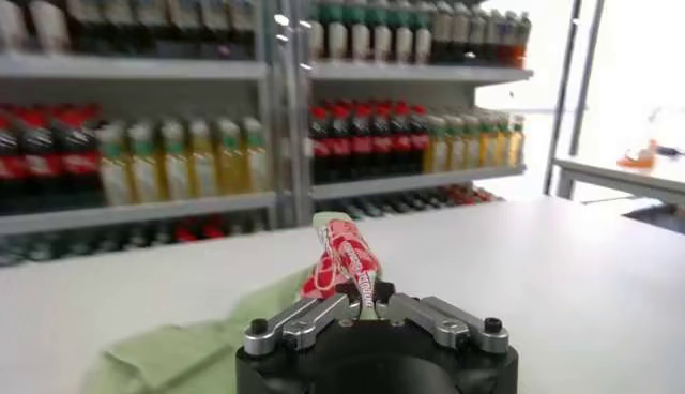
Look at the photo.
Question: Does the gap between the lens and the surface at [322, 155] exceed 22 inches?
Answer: Yes.

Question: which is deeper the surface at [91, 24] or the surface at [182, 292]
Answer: The surface at [91, 24].

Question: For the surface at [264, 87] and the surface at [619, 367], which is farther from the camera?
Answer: The surface at [264, 87].

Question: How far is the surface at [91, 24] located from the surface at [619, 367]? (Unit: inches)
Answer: 44.5 inches.

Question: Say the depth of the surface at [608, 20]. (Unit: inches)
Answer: 82.2 inches.

